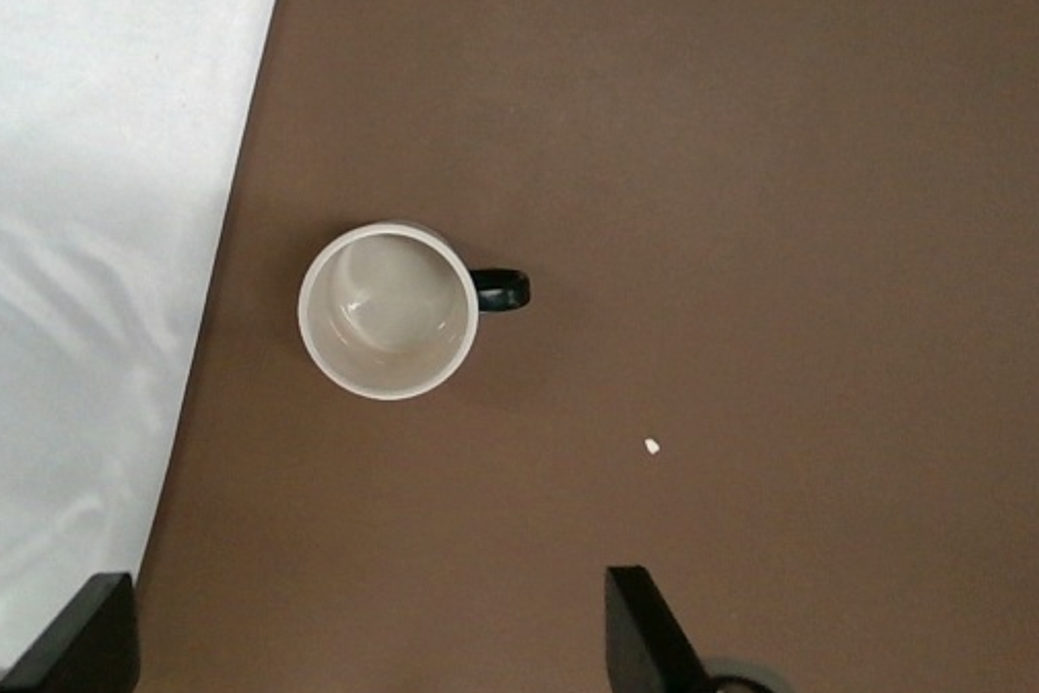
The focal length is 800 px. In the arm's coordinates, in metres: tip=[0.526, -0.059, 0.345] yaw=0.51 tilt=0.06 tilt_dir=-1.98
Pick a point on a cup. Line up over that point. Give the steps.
Cup: at (390, 306)
Spot straight below the gripper: (427, 302)
Error right in the image ~ -0.023 m
Error up in the image ~ -0.003 m
Image right, in the arm's axes = (cos(yaw), sin(yaw)) = (cos(0.51), sin(0.51)) = (0.873, 0.488)
Image up, in the arm's axes = (-sin(yaw), cos(yaw)) = (-0.488, 0.873)
Move = error right * image right + error up * image up = -0.023 * (0.873, 0.488) + (-0.003) * (-0.488, 0.873) = (-0.019, -0.014) m
Target = tip + move = (0.526, -0.059) + (-0.019, -0.014) = (0.507, -0.073) m
Distance to move = sqrt((-0.019)**2 + (-0.014)**2) = 0.024 m
Lined up before the move (within 0.02 m)? 0.024 >= 0.02, so no
